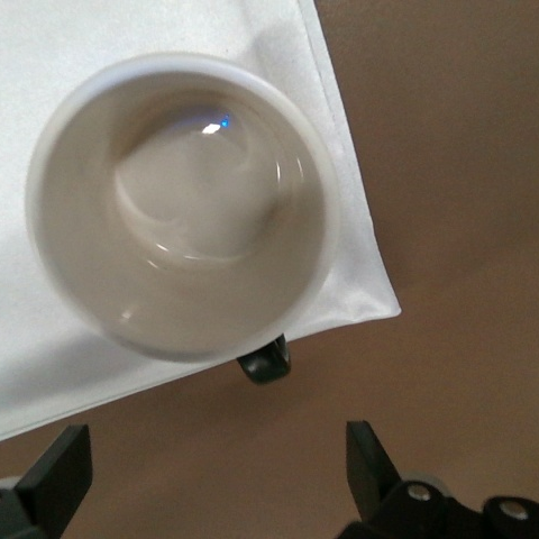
(1) To aim at the mug at 184,207, where should the TCP go, across and up or down?
[1] left by 20 mm, then up by 85 mm
[2] right by 20 mm, then down by 85 mm
[3] left by 20 mm, then down by 85 mm
[4] right by 20 mm, then up by 85 mm
Solution: 1
(2) how far do I still have to push forward to be even with the mug at 184,207
[1] 61 mm
[2] 94 mm
Solution: 1
